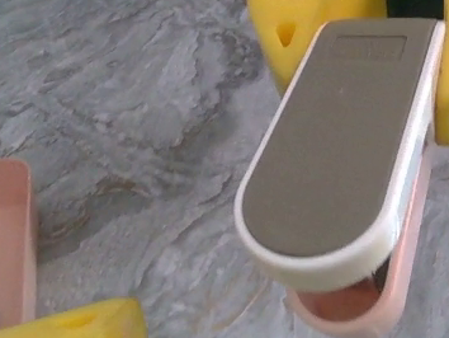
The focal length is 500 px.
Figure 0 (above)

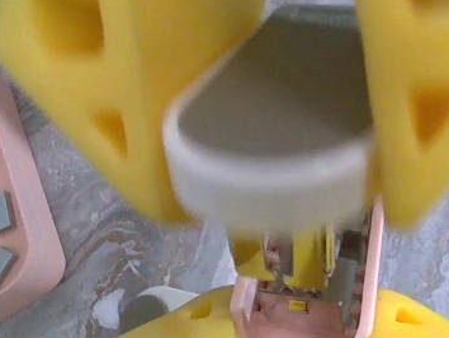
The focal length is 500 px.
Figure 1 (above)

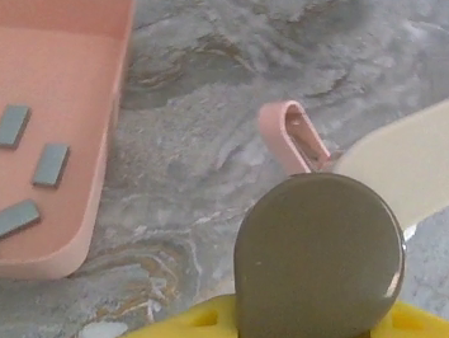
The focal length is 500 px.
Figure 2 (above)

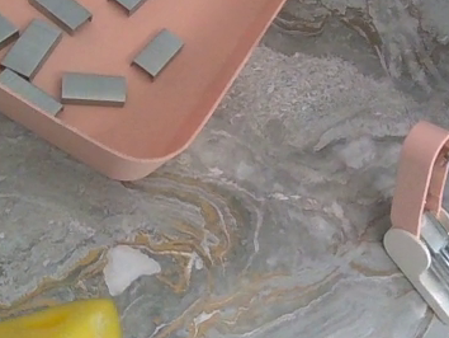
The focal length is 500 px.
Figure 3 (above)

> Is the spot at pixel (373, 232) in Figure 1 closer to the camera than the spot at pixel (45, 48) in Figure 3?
Yes
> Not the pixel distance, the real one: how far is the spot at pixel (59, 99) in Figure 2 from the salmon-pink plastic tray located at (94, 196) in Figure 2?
Approximately 9.6 cm
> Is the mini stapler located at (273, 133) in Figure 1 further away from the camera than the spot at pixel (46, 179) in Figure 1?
No
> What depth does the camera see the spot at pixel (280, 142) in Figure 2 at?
Approximately 24.5 cm
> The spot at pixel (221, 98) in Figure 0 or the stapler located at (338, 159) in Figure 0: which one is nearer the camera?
The stapler located at (338, 159) in Figure 0
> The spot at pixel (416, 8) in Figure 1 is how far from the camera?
Approximately 4.3 cm
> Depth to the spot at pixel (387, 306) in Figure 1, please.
Approximately 8.0 cm
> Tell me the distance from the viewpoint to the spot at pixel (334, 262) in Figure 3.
Approximately 23.9 cm
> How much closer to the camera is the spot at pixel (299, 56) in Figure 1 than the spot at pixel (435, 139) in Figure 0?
2.6 cm
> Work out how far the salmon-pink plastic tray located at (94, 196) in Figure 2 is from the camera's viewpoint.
Approximately 25.1 cm
